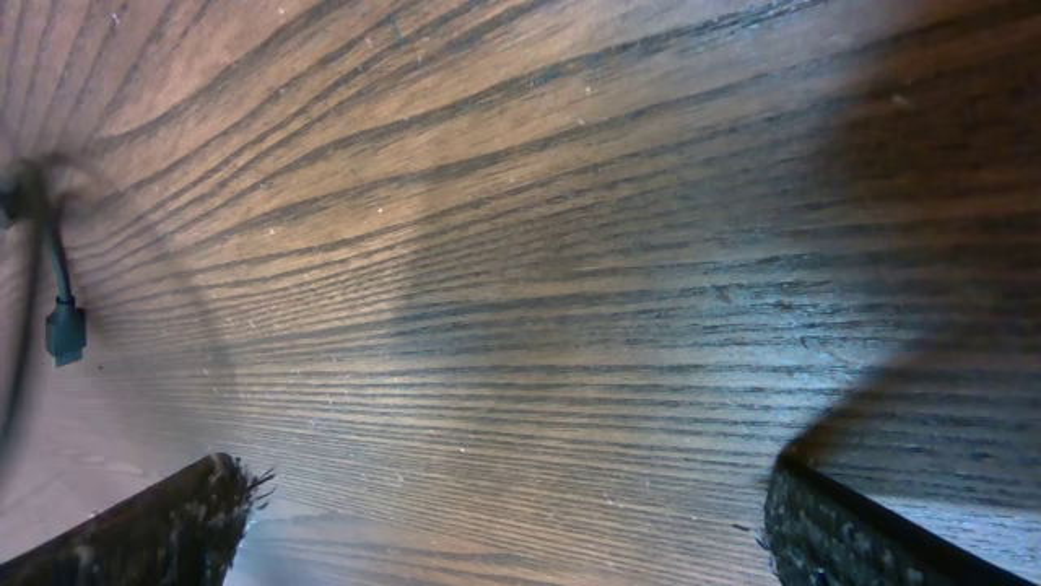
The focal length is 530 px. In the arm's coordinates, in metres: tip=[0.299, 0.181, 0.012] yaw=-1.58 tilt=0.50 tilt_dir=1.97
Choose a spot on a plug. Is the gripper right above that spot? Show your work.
Plug: pixel (67, 319)
Spot straight below the gripper: (567, 394)
Error right in the image ≈ -0.254 m
Error up in the image ≈ -0.074 m, ignoring height (the point only appears above the landing spot because of the viewpoint)
Image right, in the arm's axes = (cos(yaw), sin(yaw)) = (cos(-1.58), sin(-1.58)) = (-0.009, -1.000)
Image up, in the arm's axes = (-sin(yaw), cos(yaw)) = (1.000, -0.009)
Move = error right × image right + error up × image up = -0.254 × (-0.009, -1.000) + (-0.074) × (1.000, -0.009) = (-0.072, 0.255) m
Goal = tip + move = (0.299, 0.181) + (-0.072, 0.255) = (0.227, 0.436) m
Distance to move = √((-0.072)² + 0.255²) = 0.265 m
Lined up (within 0.02 m)? 0.265 ≥ 0.02, so no
